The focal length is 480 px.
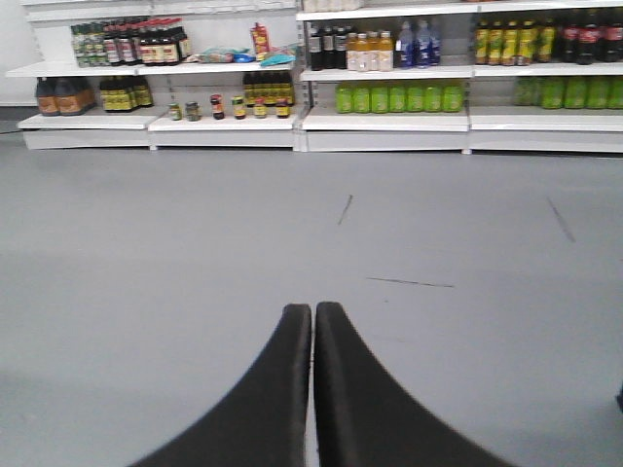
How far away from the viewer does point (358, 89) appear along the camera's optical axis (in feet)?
8.83

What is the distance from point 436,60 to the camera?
8.350ft

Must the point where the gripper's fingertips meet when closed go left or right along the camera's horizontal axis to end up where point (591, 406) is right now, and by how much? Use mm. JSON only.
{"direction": "right", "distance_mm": 674}

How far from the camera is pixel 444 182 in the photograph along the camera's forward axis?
2.28m

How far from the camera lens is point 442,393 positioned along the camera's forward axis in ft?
3.99

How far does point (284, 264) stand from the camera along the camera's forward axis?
5.817ft

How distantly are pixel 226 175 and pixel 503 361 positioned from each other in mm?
1674

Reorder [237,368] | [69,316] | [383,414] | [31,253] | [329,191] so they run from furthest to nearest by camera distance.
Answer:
[329,191]
[31,253]
[69,316]
[237,368]
[383,414]

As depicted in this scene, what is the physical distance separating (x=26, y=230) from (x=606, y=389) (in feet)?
7.33

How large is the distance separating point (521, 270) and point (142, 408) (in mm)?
1249

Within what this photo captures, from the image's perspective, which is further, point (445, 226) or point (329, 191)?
point (329, 191)

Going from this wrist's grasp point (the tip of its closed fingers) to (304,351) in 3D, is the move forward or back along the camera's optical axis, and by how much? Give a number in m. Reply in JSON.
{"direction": "back", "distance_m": 0.029}

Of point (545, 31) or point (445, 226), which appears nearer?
point (445, 226)

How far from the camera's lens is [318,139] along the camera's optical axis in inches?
106.54

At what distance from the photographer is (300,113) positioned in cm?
287.4

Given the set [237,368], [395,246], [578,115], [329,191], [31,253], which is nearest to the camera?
[237,368]

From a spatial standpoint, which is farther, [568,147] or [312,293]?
[568,147]

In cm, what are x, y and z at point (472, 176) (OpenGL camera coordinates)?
(78.5, 20.2, -232.2)

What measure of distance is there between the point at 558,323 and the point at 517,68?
146.2 centimetres

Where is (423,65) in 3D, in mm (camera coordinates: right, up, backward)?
(601, 803, -2532)

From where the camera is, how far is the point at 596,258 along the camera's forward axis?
1677mm

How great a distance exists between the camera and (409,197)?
2.18 metres

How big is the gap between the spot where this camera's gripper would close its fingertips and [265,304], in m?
1.49

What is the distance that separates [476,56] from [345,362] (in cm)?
269.3

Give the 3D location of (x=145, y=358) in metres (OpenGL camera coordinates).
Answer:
(-0.471, -0.404, -1.397)

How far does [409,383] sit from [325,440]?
124.5 centimetres

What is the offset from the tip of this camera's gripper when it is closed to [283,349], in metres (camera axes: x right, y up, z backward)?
(-0.005, 0.005, 0.028)
